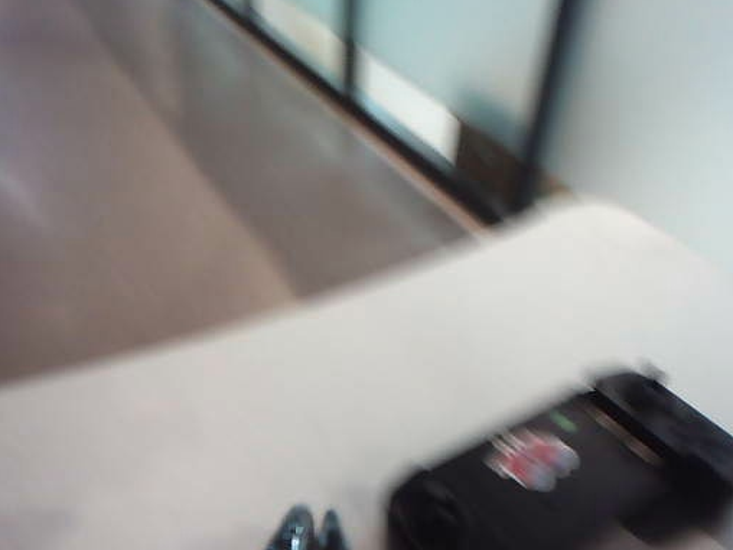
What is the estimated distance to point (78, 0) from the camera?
3.303 meters

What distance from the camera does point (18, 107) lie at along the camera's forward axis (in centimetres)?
235.6

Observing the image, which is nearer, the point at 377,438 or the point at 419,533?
the point at 419,533

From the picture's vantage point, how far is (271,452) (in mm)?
401

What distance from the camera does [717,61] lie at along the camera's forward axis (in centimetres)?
127.6

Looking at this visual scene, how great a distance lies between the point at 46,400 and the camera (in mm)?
418

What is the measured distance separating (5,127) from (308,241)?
118.6 centimetres

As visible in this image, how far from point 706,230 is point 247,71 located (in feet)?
6.669

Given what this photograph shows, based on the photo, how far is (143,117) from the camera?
2.378 m

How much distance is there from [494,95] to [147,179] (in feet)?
3.547

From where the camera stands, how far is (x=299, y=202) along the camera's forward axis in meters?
2.012

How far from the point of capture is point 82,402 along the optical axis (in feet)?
1.375

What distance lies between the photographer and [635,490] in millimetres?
364

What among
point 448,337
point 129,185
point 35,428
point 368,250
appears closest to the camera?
point 35,428

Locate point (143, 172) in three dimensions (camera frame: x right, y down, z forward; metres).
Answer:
(-0.702, -0.323, 2.081)

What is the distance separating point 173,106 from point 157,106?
2.23 inches

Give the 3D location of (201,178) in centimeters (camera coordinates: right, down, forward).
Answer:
(-52.3, -30.6, 208.5)

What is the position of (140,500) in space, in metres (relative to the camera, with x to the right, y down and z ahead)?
(-0.125, 0.125, 0.367)

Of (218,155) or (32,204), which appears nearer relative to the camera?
(32,204)

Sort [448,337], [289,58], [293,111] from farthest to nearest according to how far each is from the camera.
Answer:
[289,58]
[293,111]
[448,337]

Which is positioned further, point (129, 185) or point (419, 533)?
point (129, 185)

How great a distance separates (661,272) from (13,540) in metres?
0.540

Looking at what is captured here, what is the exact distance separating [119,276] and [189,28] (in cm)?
191.4
